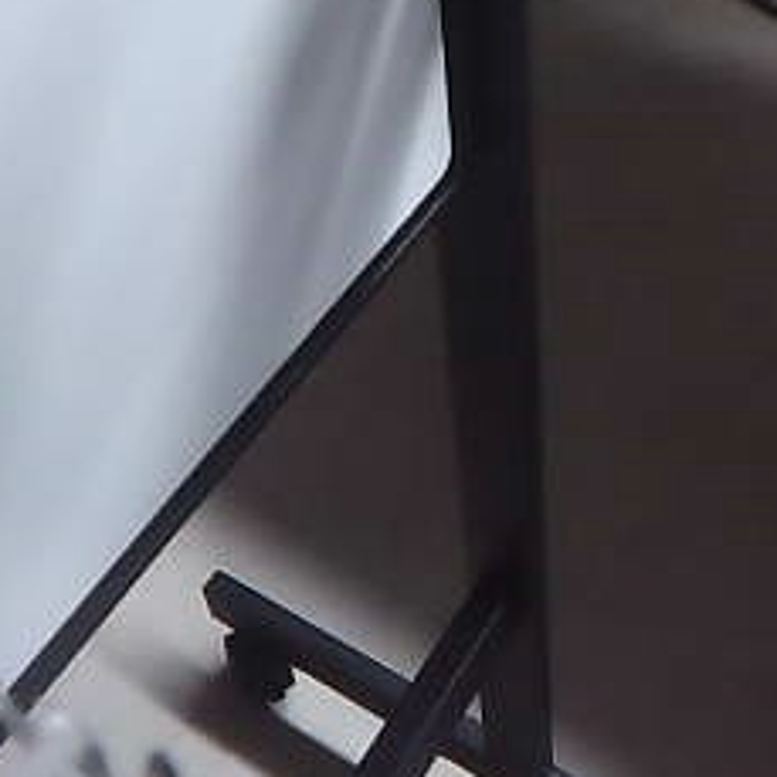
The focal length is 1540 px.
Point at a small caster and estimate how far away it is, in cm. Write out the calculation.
Position in the image: (259, 666)
Opposite edges: (226, 635), (284, 692)
Apparent size = √((284 - 226)² + (692 - 635)²) = 81 px
True size ≈ 6.1 cm
Distance = focal length × true size / apparent size = 1540 × 6.1 / 81 = 116.0 cm
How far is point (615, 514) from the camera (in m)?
1.272
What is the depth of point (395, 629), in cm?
122.6
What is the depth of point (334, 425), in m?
1.383
